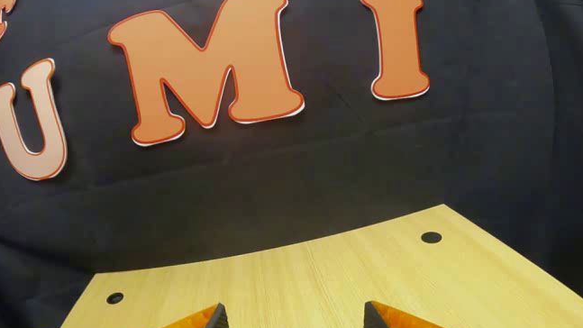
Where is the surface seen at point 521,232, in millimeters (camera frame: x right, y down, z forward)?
(886, 280, 814)

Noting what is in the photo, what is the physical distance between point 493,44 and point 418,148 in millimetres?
433

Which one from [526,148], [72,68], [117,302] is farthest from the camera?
[526,148]

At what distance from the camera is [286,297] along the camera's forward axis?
0.54m

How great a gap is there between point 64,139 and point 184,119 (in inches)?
12.01

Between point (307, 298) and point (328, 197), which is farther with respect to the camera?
point (328, 197)

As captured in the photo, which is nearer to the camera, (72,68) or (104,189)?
(72,68)

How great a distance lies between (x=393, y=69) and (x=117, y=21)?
61.4 centimetres

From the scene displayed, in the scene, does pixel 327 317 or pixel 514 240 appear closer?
pixel 327 317

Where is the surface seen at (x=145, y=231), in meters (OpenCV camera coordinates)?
(-0.370, 0.189, 0.646)

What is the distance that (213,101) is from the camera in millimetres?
555

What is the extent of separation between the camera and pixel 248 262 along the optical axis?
0.70 metres

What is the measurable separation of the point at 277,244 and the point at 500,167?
759mm

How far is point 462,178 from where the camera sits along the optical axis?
2.495 feet

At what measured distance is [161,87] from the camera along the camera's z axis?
0.52 meters

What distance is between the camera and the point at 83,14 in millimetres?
422

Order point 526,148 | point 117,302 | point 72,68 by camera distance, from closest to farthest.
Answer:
point 72,68, point 117,302, point 526,148

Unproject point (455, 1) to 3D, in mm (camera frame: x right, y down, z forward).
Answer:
(426, -489, 545)

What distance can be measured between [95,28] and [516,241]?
1.49 m

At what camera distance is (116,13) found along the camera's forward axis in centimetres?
44.2

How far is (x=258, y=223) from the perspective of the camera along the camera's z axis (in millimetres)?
695

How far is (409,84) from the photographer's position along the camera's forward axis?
0.62 metres

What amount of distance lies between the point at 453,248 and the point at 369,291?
251 millimetres
